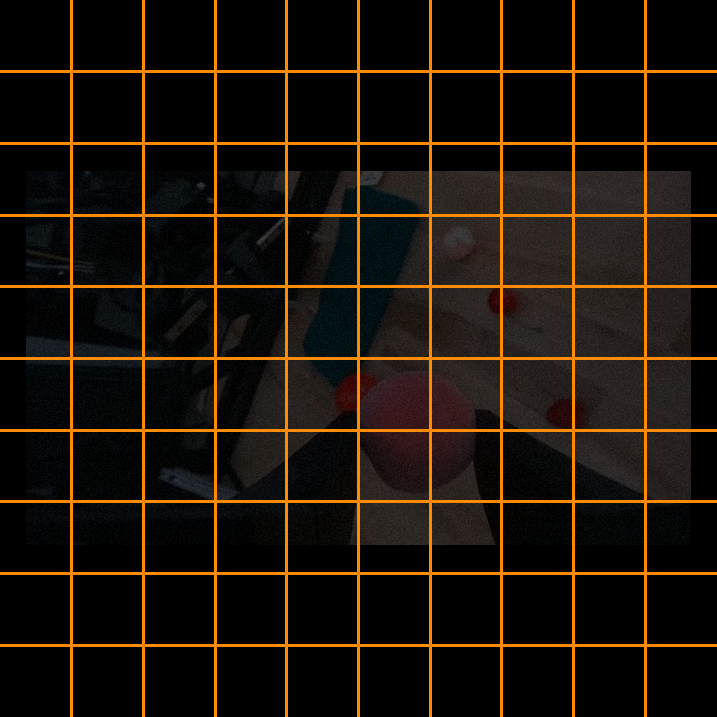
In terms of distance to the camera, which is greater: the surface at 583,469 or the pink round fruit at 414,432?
the pink round fruit at 414,432

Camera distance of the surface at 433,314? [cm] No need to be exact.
41 cm

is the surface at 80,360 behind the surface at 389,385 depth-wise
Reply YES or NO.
YES

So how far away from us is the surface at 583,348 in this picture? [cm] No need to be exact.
30 cm

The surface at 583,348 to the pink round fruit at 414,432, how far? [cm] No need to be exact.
26 cm

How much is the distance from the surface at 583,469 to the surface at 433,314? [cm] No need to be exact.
35 cm

